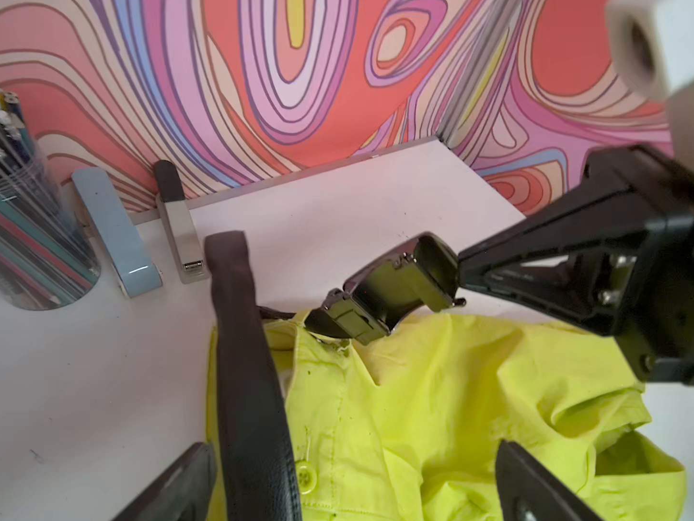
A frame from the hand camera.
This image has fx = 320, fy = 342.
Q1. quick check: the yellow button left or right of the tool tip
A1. left

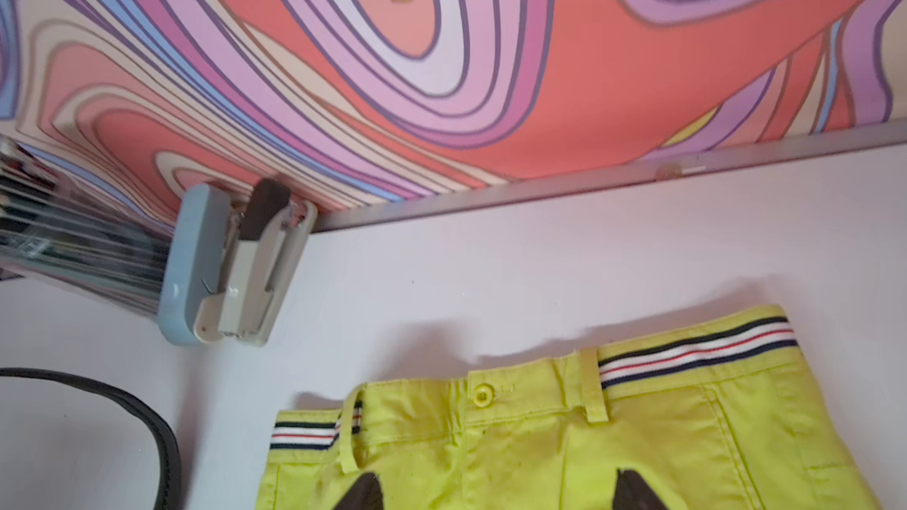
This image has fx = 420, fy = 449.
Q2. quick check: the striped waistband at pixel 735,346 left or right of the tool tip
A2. right

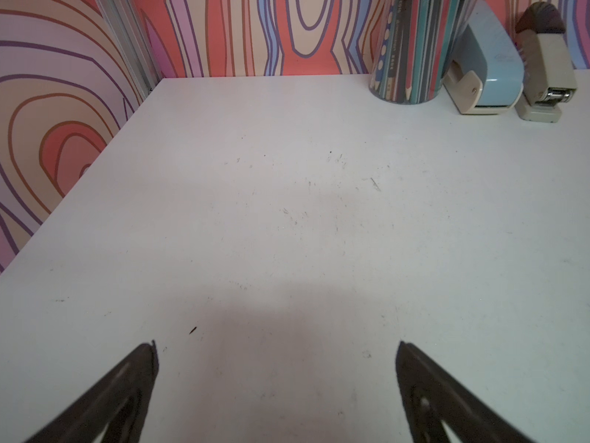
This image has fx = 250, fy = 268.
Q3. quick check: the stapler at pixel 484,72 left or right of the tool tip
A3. right

